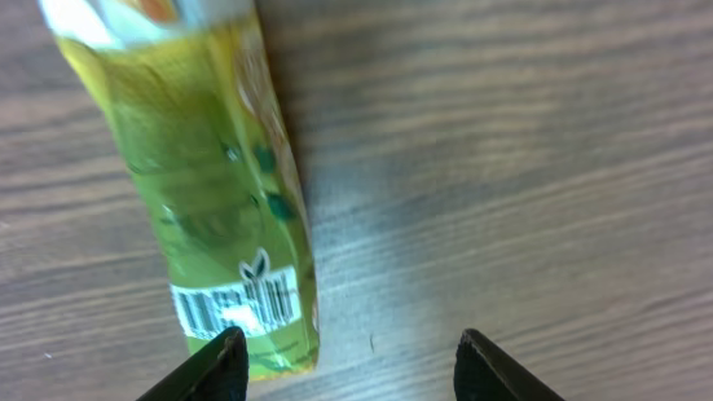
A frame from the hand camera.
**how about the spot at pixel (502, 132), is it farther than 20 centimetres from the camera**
No

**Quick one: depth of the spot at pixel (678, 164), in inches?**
Approx. 7.1 inches

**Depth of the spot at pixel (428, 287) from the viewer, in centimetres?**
Approx. 19.9 centimetres

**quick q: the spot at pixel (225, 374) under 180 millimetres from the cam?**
Yes

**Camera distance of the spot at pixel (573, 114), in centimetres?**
Approx. 16.4 centimetres

